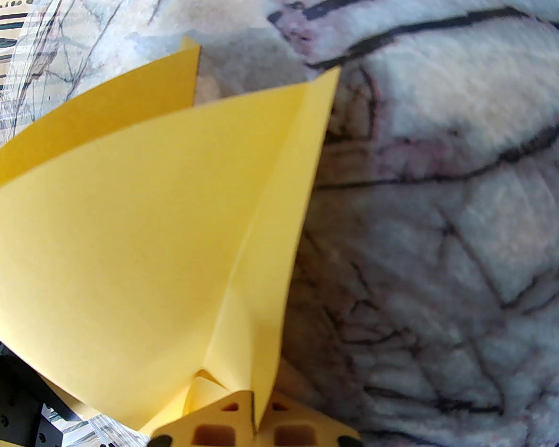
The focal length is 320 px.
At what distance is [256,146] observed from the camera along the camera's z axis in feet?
0.220

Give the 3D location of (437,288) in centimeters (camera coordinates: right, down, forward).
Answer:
(3.1, 1.3, 5.6)

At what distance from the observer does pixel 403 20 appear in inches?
1.80

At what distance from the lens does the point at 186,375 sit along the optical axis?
108 millimetres

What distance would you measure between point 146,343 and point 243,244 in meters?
0.045

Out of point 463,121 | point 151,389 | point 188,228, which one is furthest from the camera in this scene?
point 151,389

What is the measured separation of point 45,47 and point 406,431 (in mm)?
291

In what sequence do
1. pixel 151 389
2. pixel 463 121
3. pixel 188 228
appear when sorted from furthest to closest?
pixel 151 389, pixel 188 228, pixel 463 121

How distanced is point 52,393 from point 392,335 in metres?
0.179

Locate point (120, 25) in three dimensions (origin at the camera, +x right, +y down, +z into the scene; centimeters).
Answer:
(-6.0, -7.7, 9.4)

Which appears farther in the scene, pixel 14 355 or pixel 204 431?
pixel 14 355

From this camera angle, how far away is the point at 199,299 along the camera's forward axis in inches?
3.38

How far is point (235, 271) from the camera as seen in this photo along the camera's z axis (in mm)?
85

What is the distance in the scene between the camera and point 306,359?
0.080 m

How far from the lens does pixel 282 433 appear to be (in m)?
0.064

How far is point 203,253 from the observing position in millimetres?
78

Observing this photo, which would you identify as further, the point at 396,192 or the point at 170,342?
the point at 170,342

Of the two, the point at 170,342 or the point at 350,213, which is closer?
the point at 350,213

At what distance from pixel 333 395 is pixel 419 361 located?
0.094 feet

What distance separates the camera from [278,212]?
71 millimetres

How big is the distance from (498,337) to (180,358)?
0.314ft

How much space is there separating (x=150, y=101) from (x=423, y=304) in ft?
0.260

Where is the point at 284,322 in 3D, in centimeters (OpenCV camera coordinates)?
(0.1, 2.6, 8.1)
